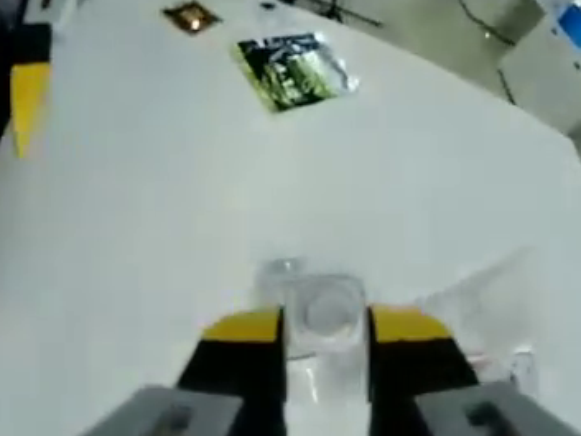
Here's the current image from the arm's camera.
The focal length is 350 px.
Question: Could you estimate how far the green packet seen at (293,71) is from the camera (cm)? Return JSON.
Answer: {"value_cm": 40.5}

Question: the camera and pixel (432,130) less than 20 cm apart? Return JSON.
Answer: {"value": false}

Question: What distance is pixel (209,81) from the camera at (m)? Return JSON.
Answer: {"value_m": 0.353}

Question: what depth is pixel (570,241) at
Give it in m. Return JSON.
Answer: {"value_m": 0.523}

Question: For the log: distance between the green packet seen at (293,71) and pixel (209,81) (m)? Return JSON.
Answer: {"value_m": 0.113}

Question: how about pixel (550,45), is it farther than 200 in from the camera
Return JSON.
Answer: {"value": false}

